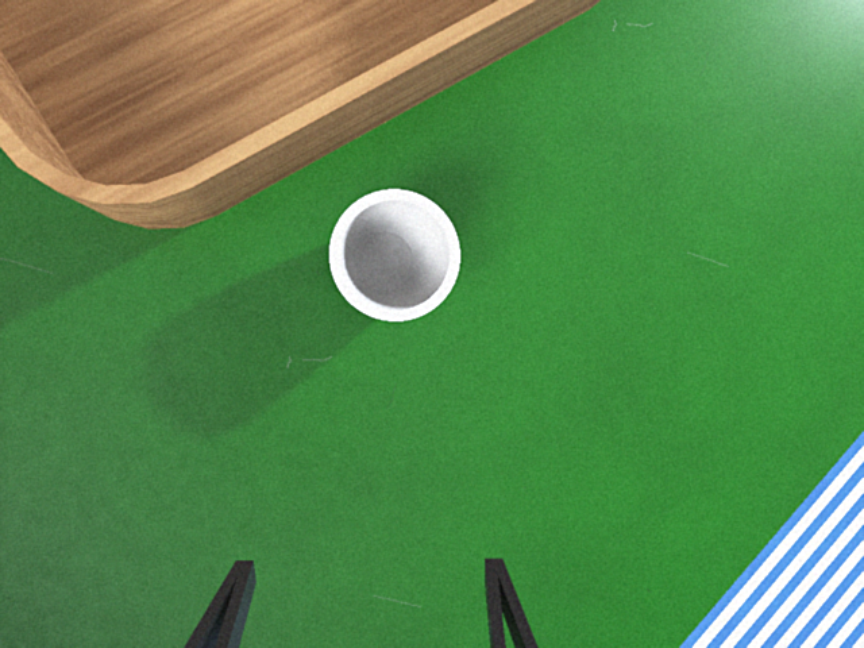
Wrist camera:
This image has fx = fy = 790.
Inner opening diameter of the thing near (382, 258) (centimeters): 4.8 cm
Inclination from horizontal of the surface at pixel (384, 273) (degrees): 0 deg
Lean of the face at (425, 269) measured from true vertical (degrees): 16 deg
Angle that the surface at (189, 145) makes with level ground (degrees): 0 deg
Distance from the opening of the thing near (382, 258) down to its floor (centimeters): 4.3 cm
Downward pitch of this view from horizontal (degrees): 80 deg
